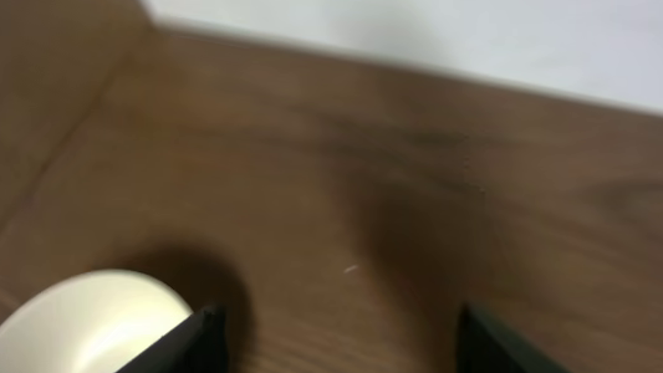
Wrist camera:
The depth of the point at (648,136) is 35 cm.
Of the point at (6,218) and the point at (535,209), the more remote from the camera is the point at (6,218).
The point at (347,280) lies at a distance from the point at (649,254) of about 23 cm.
